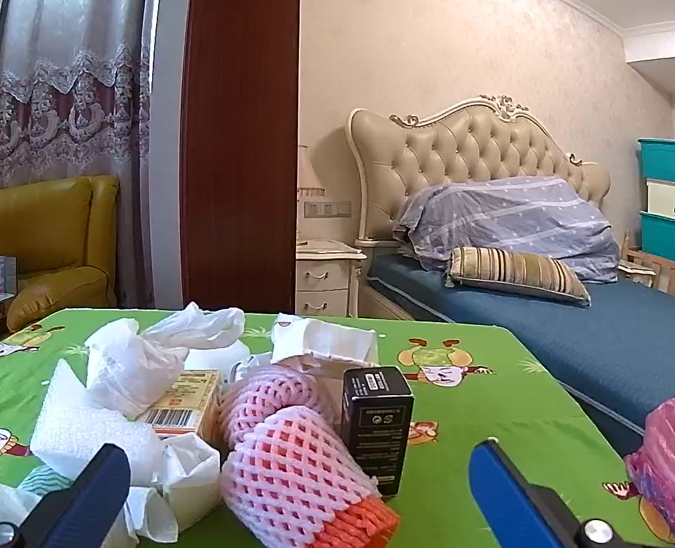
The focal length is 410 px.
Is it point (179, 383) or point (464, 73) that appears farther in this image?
point (464, 73)

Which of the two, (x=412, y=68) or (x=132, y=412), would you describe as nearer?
(x=132, y=412)

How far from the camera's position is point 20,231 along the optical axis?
1382 millimetres

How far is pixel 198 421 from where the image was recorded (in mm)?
255

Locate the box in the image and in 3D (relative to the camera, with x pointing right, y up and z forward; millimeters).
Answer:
(379, 427), at (27, -94, 240)

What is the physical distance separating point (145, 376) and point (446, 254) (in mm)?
1664

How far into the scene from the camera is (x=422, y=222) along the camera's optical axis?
1850mm

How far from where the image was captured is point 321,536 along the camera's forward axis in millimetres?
178

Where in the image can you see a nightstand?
[329, 281]

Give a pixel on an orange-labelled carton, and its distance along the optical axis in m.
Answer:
(186,404), 0.276 m

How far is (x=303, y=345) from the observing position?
0.261m

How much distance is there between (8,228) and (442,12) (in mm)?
2688

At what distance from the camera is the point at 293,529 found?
0.593 feet

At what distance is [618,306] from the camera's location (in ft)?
4.504

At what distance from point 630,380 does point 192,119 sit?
115.7 cm

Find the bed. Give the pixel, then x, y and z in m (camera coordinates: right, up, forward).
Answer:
(634, 334), at (0.945, -0.148, 1.035)

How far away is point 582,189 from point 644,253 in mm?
964

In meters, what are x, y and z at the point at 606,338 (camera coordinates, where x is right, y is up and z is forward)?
(0.791, -0.155, 0.998)

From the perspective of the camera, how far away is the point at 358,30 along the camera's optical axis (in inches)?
81.96

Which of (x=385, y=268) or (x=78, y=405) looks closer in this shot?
(x=78, y=405)

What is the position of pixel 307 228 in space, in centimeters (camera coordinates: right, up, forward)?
(-15.9, 24.7, 219.1)
